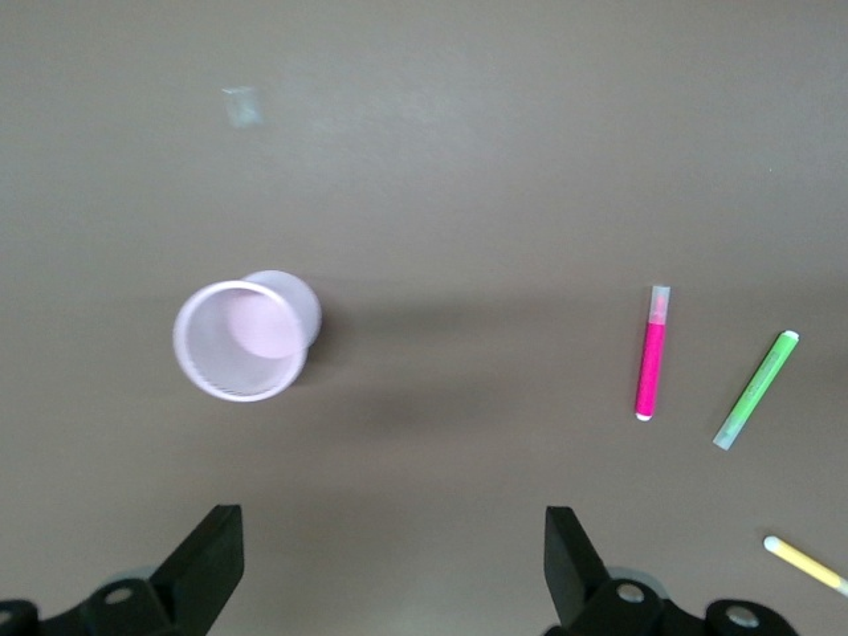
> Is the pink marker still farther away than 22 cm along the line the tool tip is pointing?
Yes
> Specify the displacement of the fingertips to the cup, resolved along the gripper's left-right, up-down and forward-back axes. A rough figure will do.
15 cm left, 3 cm up, 28 cm forward
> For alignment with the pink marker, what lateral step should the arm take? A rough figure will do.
22 cm right
